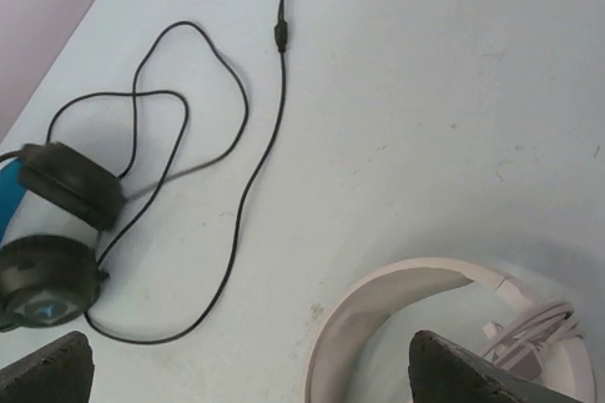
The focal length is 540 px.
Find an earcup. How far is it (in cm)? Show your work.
Position in the image: (45, 277)
Edge pixels: (45, 235), (45, 326)
Span in the image = 326 - 235 = 91 px
True span ≈ 8.5 cm
Depth = focal length * true span / span in the image = 540 * 8.5 / 91 = 50.4 cm
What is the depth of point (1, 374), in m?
0.110
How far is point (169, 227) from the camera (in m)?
0.526
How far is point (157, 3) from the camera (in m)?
0.649
